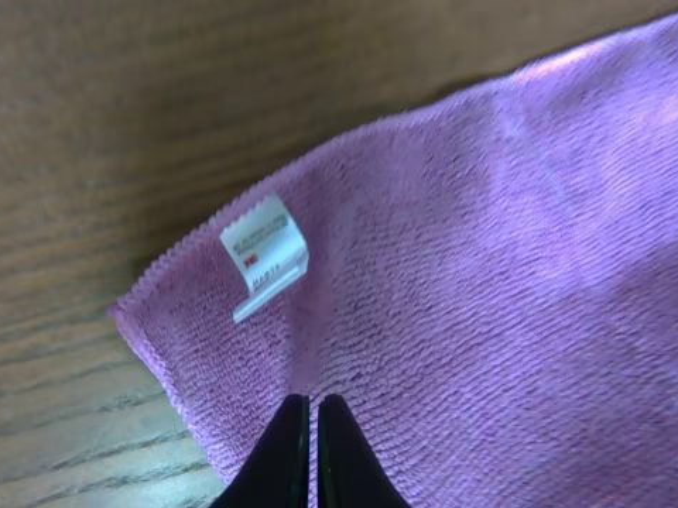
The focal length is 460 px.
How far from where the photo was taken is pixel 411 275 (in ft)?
0.424

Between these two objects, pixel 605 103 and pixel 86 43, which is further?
pixel 605 103

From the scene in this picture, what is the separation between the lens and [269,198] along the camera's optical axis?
12.5 centimetres

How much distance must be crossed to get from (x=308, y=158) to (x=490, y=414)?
0.088m

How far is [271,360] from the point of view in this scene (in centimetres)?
12.3

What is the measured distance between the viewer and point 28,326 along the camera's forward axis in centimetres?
12.0

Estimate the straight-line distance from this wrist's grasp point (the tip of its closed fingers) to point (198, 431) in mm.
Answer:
43

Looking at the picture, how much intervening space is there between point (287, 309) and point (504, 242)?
66 millimetres

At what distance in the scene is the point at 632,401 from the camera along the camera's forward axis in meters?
0.132

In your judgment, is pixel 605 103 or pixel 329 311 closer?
pixel 329 311

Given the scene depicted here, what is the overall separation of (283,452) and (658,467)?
0.111m

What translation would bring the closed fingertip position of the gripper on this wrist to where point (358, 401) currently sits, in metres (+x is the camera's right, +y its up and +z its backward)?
(0.012, -0.005, -0.028)

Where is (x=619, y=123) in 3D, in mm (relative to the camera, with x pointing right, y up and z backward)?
(86, 40, -146)

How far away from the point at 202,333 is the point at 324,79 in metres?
0.080

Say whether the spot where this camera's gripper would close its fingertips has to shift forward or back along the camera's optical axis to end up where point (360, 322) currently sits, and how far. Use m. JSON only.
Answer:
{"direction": "forward", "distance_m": 0.030}

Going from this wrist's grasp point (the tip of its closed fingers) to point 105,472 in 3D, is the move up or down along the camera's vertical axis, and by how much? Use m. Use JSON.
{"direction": "down", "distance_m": 0.028}

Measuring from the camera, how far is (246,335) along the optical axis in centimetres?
12.3

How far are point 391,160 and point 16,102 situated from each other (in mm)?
104

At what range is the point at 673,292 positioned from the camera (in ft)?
0.465

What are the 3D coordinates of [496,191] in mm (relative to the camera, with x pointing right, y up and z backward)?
(46, 18, -137)

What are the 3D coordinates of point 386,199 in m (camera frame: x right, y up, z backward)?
(0.013, 0.015, -0.130)

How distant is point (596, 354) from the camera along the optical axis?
0.138m

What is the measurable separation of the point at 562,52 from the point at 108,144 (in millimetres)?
139

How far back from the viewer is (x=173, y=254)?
0.119 meters
